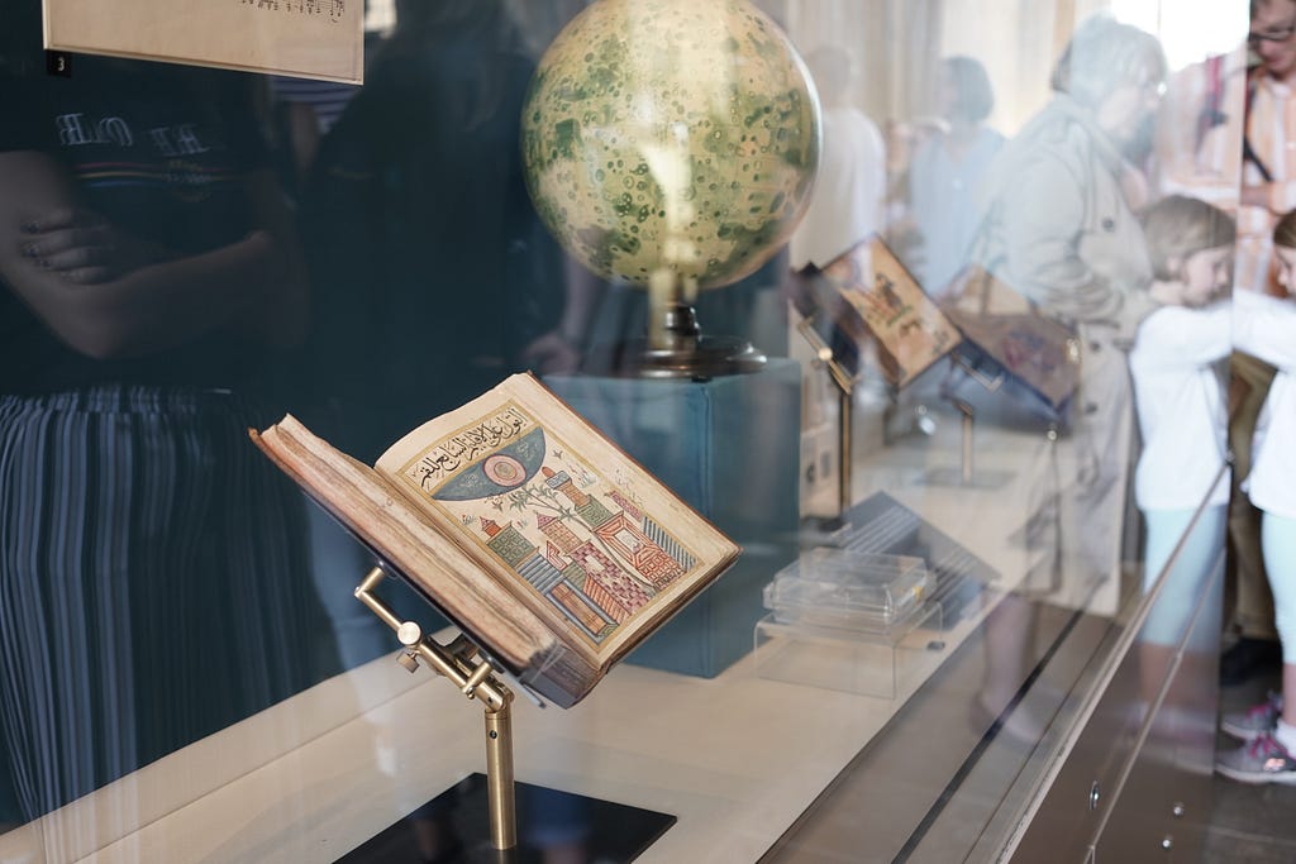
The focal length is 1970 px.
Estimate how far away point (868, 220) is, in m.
2.433
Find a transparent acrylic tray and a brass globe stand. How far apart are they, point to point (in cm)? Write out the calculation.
Transparent acrylic tray: at (844, 653), depth ~ 211.1 cm
Brass globe stand: at (673, 342), depth ~ 197.8 cm
Gap in the image plane ~ 37.5 cm
Depth gap = 211.1 - 197.8 = 13.3 cm
Straight-line distance = sqrt(gap in the image plane**2 + depth gap**2) = sqrt(37.5**2 + 13.3**2) = 39.8 cm
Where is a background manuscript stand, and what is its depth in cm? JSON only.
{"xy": [867, 329], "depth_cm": 244.0}
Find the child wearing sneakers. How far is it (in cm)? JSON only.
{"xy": [1183, 444], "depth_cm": 343.8}
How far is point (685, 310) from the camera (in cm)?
199.9
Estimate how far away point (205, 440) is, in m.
1.625
